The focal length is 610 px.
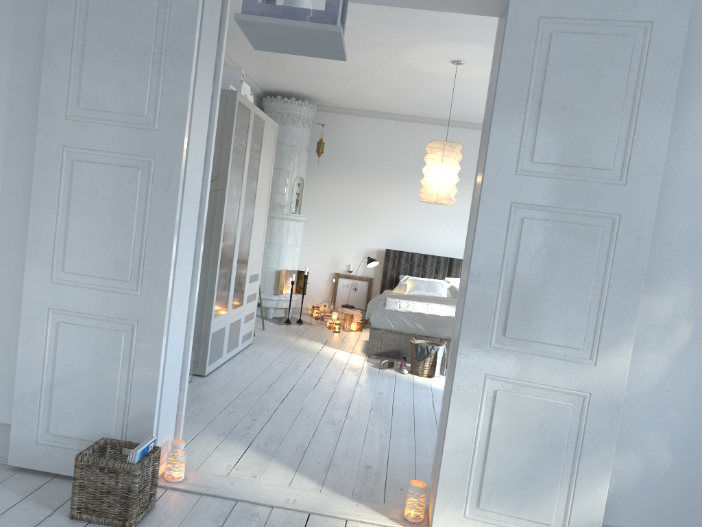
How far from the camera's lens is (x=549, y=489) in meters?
2.49

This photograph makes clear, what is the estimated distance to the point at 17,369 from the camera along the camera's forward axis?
2.74 metres

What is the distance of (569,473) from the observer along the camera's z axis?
8.12ft

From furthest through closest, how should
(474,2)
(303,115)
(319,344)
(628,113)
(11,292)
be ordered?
(303,115), (319,344), (11,292), (474,2), (628,113)

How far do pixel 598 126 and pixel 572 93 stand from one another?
17cm

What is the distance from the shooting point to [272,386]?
466 centimetres

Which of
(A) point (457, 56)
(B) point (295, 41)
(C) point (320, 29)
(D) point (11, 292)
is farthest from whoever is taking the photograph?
(A) point (457, 56)

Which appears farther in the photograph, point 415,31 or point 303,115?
point 303,115

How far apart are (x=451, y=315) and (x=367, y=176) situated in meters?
2.86

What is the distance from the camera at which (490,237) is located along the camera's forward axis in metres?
2.50

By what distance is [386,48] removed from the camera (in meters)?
5.14

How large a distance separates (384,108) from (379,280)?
2.25 m

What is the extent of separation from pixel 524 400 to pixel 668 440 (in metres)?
0.66

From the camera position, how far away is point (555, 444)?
8.13ft

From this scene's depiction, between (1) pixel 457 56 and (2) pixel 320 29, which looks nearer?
(2) pixel 320 29

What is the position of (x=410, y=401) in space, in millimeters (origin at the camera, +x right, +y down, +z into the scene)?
(471, 996, 4769)

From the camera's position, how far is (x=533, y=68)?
7.97ft

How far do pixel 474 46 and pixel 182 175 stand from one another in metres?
3.06

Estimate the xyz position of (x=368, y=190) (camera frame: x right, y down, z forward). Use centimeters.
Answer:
(24, -113, 818)

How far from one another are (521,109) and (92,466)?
2.23 meters

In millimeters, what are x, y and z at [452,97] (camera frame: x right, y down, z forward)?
(1105, -1932, 6645)

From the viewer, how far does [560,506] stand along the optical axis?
2.49m

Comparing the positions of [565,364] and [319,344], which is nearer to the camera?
[565,364]
